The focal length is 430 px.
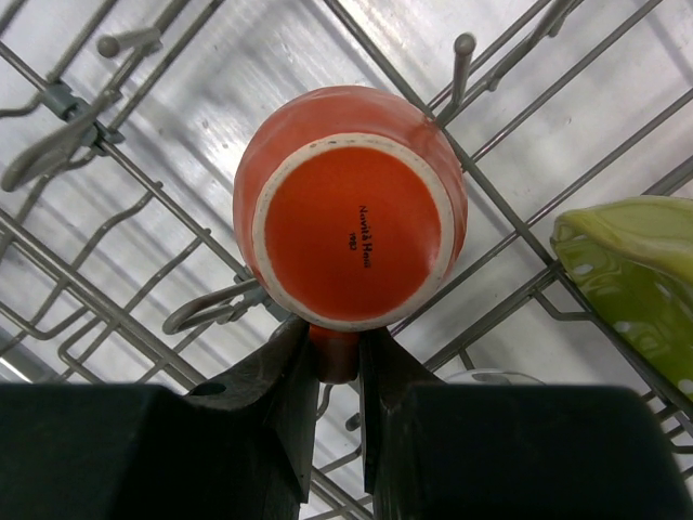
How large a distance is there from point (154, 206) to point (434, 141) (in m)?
0.179

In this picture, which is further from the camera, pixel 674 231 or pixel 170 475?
pixel 674 231

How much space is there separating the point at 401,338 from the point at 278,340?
0.447 feet

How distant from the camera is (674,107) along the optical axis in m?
0.192

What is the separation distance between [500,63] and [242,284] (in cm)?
14.3

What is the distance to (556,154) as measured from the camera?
20.5cm

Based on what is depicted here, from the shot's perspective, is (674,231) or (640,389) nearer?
(674,231)

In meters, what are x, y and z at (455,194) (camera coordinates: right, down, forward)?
(0.020, -0.013, 0.086)

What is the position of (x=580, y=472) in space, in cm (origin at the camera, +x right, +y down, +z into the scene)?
(1.6, 1.5, 2.9)

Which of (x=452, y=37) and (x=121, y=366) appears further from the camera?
(x=121, y=366)

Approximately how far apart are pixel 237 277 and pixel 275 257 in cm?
13.6

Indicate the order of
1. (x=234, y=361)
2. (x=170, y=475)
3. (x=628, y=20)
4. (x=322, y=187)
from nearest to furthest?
(x=170, y=475)
(x=322, y=187)
(x=628, y=20)
(x=234, y=361)

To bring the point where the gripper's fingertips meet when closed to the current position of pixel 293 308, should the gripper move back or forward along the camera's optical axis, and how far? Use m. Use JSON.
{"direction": "back", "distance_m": 0.066}

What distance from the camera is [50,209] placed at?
22.7cm

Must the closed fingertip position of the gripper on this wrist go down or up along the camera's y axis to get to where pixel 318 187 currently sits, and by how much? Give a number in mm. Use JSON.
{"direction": "up", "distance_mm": 31}

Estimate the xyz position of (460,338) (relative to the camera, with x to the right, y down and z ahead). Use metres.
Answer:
(0.053, 0.041, 0.214)

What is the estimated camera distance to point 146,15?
7.67 inches

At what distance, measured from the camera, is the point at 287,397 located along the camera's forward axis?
0.246ft

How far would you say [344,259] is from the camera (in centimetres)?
7.8

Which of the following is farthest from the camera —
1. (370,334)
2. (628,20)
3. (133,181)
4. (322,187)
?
(133,181)

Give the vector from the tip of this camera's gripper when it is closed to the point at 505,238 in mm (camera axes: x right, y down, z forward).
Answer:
(77, -27, 54)

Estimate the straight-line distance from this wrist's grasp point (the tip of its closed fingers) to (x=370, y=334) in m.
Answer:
0.041

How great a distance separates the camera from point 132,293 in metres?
0.240

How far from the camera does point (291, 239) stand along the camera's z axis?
0.251ft

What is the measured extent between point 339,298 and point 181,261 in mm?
177

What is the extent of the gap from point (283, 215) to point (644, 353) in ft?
0.682

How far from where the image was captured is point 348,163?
7.4 centimetres
